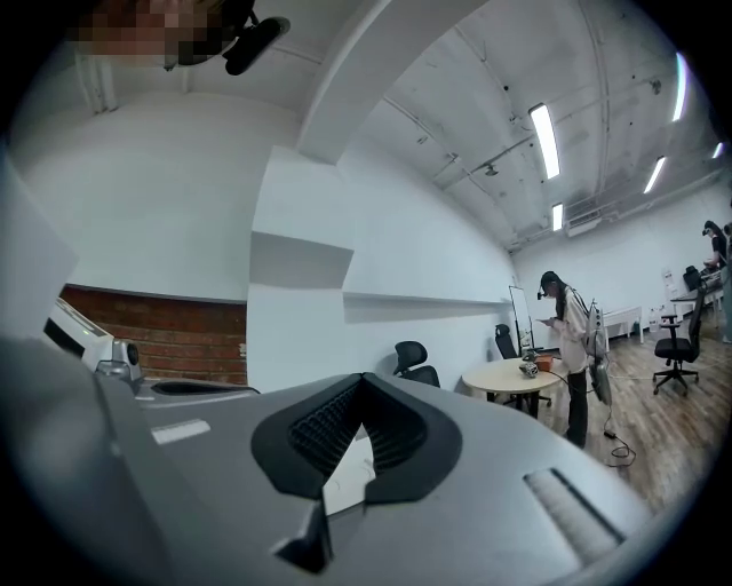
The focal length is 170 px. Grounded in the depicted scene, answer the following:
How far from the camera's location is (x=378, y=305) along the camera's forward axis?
1.164 meters

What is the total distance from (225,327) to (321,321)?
1.495 feet

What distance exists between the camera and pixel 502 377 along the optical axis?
1.142 metres

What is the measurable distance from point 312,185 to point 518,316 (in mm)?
3260

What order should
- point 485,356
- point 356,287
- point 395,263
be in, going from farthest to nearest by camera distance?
1. point 485,356
2. point 395,263
3. point 356,287

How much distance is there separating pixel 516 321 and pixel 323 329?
2.937m

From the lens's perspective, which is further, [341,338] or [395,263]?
[395,263]

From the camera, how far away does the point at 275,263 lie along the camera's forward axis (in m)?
0.616

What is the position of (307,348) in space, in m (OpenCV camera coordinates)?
(-0.233, 0.235, 0.671)

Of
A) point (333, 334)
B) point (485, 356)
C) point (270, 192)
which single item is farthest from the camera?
point (485, 356)

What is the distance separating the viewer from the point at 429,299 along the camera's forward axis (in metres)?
1.308

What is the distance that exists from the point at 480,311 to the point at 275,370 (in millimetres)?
2495

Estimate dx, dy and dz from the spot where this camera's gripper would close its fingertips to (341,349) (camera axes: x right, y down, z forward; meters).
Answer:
(-0.095, 0.210, 0.644)

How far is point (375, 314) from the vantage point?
113.7cm

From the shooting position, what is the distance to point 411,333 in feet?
4.177

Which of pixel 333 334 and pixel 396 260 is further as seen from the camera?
pixel 396 260

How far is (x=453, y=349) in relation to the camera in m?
1.545

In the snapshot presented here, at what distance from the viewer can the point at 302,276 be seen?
69.8 centimetres

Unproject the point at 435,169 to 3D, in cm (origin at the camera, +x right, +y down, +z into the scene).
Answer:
(88.3, -150.3, 180.1)

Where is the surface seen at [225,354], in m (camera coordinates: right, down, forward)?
(-0.622, 0.285, 0.633)

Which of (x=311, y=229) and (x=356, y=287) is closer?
(x=311, y=229)

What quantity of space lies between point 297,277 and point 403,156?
1891mm

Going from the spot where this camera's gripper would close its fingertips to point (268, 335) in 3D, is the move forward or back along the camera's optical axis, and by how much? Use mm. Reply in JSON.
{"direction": "forward", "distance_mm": 496}

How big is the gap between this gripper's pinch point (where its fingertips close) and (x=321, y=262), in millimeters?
638

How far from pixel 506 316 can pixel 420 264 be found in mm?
2936

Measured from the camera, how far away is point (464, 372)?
153.9 cm

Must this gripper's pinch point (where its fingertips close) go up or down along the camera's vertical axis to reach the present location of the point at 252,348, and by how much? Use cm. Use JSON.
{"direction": "down", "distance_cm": 16.0}
